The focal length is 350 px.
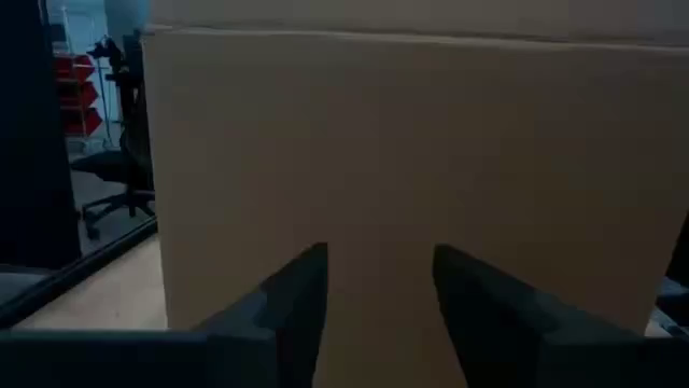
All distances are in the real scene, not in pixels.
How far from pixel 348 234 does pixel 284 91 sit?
0.064m

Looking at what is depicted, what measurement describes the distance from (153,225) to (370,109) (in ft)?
1.869

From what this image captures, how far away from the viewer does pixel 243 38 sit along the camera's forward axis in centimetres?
13.1

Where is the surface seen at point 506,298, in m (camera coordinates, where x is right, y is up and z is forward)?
(0.032, -0.020, 0.069)

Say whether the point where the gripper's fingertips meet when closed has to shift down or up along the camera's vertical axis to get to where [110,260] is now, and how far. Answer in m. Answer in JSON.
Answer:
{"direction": "down", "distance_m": 0.071}

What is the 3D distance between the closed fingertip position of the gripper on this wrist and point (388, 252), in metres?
0.042

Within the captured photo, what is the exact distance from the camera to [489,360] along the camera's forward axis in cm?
7.3

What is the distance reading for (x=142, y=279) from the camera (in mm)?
458

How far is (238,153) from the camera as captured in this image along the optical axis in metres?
0.142

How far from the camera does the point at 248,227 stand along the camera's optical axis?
0.151 metres

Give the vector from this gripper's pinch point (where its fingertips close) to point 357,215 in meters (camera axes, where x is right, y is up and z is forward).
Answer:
(-0.006, 0.012, 0.037)

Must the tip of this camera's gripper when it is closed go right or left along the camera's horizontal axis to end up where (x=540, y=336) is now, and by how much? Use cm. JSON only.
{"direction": "right", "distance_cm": 2.1}

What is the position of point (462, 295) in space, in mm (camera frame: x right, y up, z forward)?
(28, -24, 84)

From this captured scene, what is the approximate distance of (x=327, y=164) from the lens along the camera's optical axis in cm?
14.2

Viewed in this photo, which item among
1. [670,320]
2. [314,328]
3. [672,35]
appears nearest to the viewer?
[314,328]

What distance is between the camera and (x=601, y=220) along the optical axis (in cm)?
14.2

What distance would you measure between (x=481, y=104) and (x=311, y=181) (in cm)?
7.3

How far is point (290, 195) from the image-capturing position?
0.146m

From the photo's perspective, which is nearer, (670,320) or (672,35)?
(672,35)

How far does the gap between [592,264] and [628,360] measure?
0.421 ft

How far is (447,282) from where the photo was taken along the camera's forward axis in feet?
0.309

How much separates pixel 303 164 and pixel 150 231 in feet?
1.781

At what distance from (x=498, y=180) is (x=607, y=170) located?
0.139 feet

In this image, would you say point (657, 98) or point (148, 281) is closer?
point (657, 98)

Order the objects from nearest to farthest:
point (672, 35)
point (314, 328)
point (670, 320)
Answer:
point (314, 328) < point (672, 35) < point (670, 320)

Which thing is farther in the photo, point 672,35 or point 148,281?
point 148,281

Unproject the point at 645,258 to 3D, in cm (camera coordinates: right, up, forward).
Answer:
(12.6, -2.6, 14.6)
